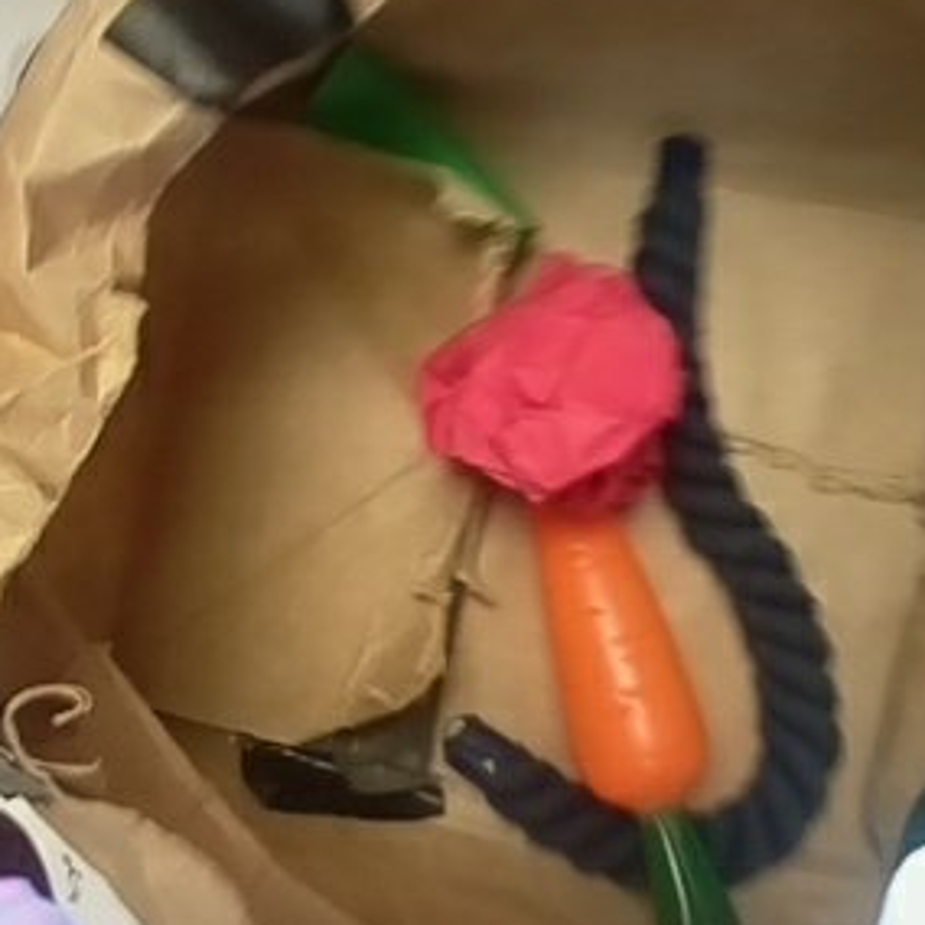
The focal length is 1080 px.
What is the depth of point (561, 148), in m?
0.258
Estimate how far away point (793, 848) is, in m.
0.228
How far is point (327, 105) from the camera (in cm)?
24.7
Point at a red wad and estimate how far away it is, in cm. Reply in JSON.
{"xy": [558, 385], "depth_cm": 19.7}
